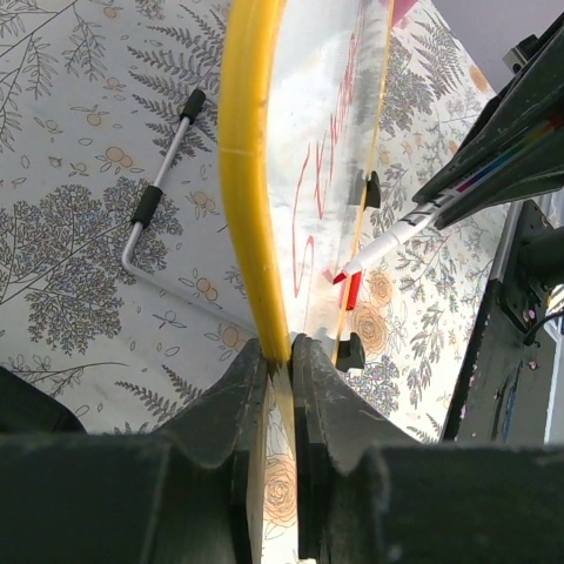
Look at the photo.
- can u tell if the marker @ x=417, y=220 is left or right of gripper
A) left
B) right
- B
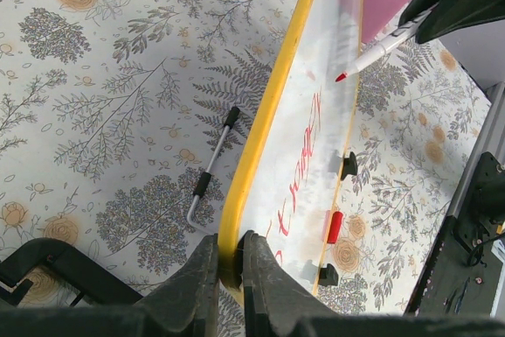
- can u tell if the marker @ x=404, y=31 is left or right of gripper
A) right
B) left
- A
